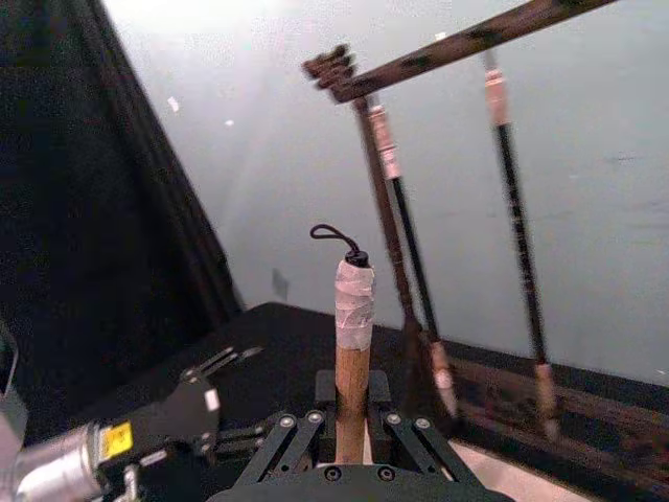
From the viewpoint of this photo, pixel 557,375 is 0.451 meters away.
The white end cap located at 354,299 lies at roughly 0.131 meters from the camera.
Between pixel 452,15 and pixel 230,474, the one lying at greater depth is pixel 230,474.
